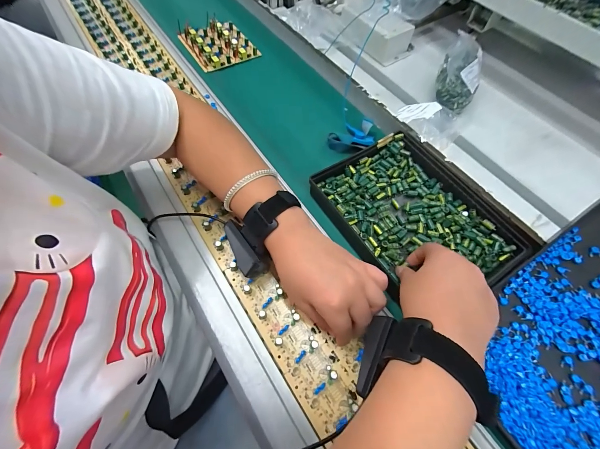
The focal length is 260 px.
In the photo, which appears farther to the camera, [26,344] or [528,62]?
[528,62]

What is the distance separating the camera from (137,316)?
0.247m

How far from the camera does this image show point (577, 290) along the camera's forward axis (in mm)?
273

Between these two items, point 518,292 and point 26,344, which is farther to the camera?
point 518,292

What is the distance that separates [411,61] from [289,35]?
41.4cm

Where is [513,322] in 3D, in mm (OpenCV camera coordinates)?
(228, 105, 273)

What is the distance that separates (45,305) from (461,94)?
2.455 feet

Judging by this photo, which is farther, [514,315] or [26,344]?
[514,315]

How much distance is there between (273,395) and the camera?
25.9 cm

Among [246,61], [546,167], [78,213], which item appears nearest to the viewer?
[78,213]

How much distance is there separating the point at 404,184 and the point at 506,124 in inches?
17.94

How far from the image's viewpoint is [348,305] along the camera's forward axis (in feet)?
0.763

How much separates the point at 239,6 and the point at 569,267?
803 mm

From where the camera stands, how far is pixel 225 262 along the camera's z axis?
33.2cm

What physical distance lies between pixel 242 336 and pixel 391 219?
23.2cm

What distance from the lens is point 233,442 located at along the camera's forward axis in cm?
35.5

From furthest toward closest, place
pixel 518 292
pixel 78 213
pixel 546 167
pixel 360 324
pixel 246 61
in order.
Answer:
pixel 546 167
pixel 246 61
pixel 518 292
pixel 360 324
pixel 78 213

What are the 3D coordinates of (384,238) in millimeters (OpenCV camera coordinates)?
(107, 18, 323)

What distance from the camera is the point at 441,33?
80.9 cm

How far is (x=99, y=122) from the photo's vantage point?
0.218 meters

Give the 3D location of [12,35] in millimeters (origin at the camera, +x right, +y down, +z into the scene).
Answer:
(-192, -126, 171)

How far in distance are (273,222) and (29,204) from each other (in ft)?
0.584

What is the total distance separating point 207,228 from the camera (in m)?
0.349
